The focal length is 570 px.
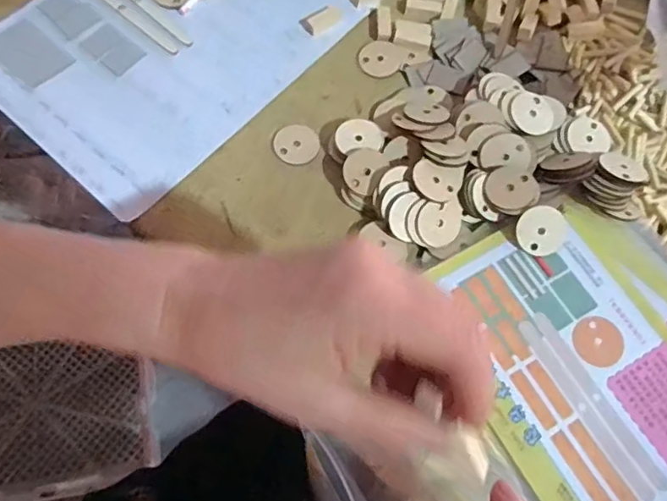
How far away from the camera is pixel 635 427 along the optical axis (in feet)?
1.15

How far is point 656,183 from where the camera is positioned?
1.395ft

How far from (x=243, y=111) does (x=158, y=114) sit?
6.4 cm

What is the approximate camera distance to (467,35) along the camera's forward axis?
1.523 ft

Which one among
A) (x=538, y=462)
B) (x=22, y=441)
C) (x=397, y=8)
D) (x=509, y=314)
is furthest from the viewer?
(x=22, y=441)

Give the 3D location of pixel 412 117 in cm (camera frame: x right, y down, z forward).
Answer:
(5.8, -9.8, 42.0)

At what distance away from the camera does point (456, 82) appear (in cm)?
45.1

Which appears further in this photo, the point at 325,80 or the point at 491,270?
the point at 325,80

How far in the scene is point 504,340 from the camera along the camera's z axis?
368mm

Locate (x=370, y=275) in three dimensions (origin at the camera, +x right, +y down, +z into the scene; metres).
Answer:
(0.013, 0.009, 0.200)

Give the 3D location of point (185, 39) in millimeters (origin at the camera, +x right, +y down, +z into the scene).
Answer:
(-118, -168, 455)

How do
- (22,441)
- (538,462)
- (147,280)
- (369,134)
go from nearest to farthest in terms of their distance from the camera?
(147,280), (538,462), (369,134), (22,441)

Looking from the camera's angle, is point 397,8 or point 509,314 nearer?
point 509,314

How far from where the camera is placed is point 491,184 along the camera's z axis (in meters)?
0.40

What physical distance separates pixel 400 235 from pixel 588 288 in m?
0.13

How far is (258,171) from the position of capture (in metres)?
0.42

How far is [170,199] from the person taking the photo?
0.41m

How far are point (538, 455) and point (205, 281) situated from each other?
0.24m

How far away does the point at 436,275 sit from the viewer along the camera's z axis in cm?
38.2

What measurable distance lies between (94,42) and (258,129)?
15.2 cm

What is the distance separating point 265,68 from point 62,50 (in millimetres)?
157

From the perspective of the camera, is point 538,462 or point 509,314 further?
point 509,314

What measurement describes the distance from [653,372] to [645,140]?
0.18m
